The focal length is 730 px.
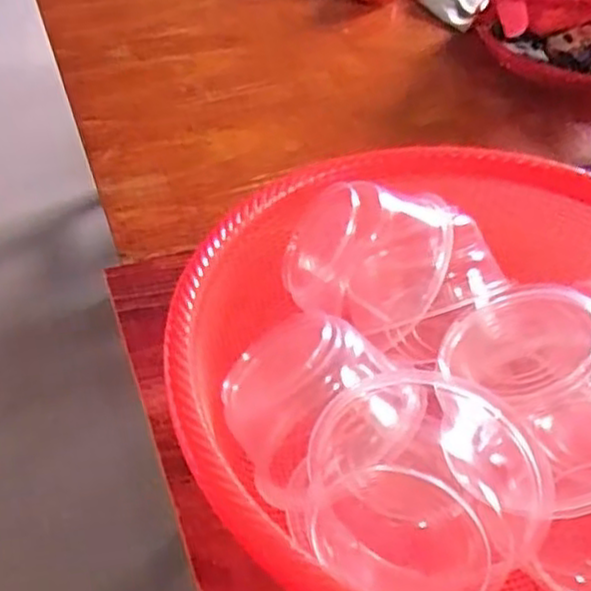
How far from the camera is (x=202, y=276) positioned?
1.431 ft

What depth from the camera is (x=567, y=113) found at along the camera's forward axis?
0.802 m

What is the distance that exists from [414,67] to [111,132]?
360 millimetres

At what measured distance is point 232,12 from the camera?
92.4 centimetres

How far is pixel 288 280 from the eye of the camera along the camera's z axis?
1.563 feet

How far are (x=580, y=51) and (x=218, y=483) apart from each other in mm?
734

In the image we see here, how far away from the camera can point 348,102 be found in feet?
2.696

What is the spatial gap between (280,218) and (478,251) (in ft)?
0.425

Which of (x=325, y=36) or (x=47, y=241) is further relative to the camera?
(x=47, y=241)

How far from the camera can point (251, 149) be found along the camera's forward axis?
75.0 centimetres

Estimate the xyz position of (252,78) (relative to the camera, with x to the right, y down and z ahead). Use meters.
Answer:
(-0.050, -0.242, 0.826)

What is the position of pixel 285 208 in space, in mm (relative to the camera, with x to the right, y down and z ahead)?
(-8, -58, 495)

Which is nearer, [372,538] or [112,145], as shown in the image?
[372,538]

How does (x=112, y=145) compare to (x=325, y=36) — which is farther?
(x=325, y=36)

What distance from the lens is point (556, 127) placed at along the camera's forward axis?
794mm

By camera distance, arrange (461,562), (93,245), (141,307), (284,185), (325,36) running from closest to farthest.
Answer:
1. (461,562)
2. (284,185)
3. (141,307)
4. (325,36)
5. (93,245)

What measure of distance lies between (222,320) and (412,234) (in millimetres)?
143

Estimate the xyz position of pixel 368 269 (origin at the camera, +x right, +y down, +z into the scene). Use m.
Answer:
(0.050, -0.018, 0.516)

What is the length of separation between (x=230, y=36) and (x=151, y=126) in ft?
0.666

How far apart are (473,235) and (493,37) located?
477mm

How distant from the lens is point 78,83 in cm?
81.2

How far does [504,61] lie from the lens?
878 mm

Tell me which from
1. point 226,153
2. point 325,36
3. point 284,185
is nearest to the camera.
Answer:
point 284,185
